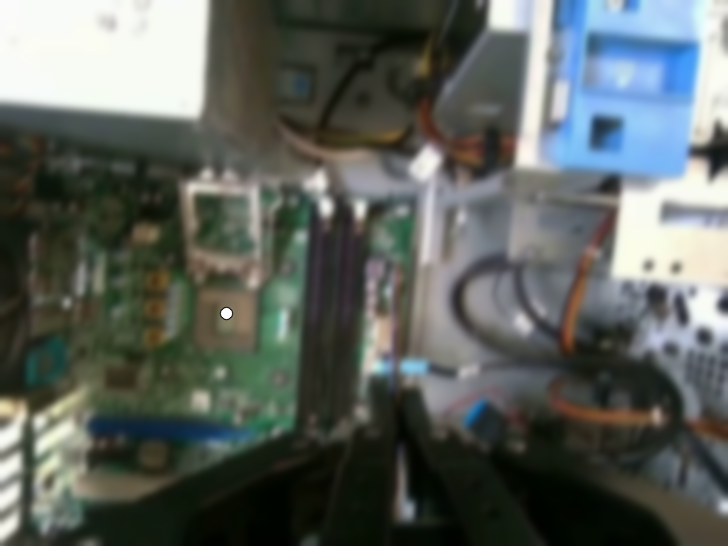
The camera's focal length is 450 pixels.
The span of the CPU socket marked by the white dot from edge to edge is 4.0 centimeters.
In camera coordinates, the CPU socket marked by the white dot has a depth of 29.5 centimeters.
